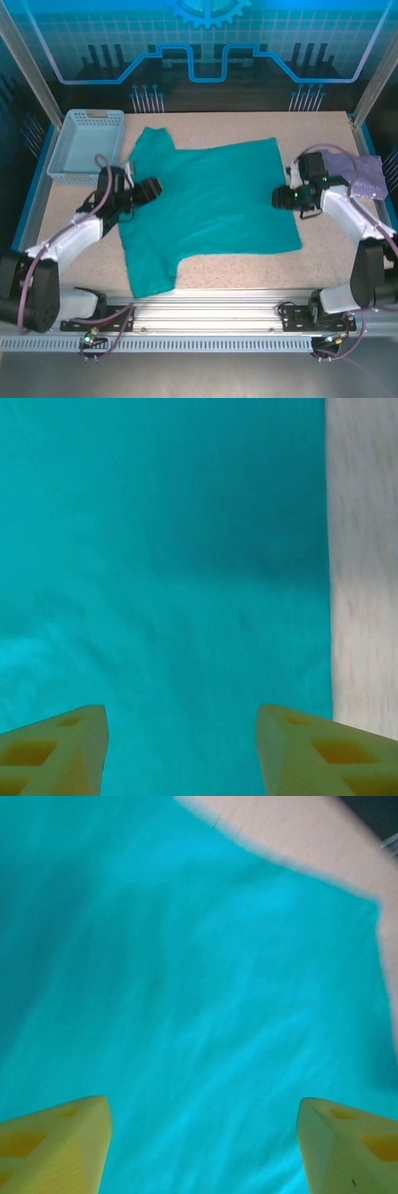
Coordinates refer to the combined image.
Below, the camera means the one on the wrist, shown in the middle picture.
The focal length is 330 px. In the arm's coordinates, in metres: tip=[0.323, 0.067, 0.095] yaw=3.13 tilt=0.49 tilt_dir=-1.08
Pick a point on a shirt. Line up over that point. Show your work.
Shirt: pixel (117, 565)
Going straight down, the gripper lands at: (219, 659)
Error right in the picture ≈ -0.058 m
Error up in the picture ≈ 0.052 m
Picture right, in the arm's axes = (cos(yaw), sin(yaw)) = (cos(3.13), sin(3.13)) = (-1.000, 0.012)
Picture up, in the arm's axes = (-sin(yaw), cos(yaw)) = (-0.012, -1.000)
Move = error right × picture right + error up × picture up = -0.058 × (-1.000, 0.012) + 0.052 × (-0.012, -1.000) = (0.057, -0.053) m
New position = tip + move = (0.323, 0.067) + (0.057, -0.053) = (0.380, 0.014) m
Distance to move = √(0.057² + (-0.053)²) = 0.078 m
Lined up to begin with (within 0.02 m)? 0.078 ≥ 0.02, so no
